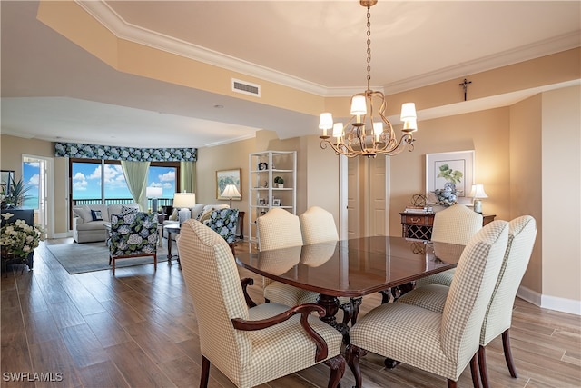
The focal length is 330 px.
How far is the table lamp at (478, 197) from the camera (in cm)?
406.8
